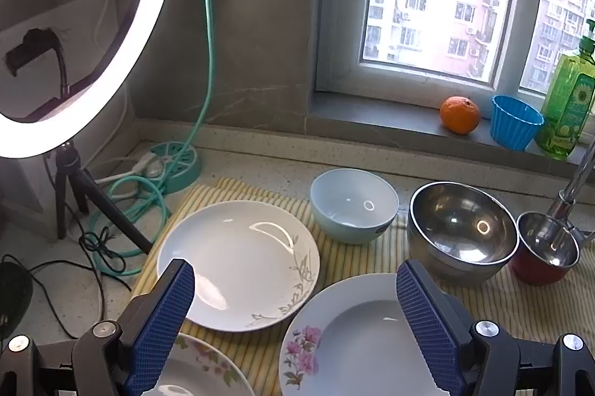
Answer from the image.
The real width of the pale blue bowl seen at <354, 204> is roughly 4.2 in.
In camera coordinates, the grey leaf sprig seen at <304, 273> has a depth of 13.6 in.
The large steel bowl seen at <461, 230> is at a depth of 14.8 in.
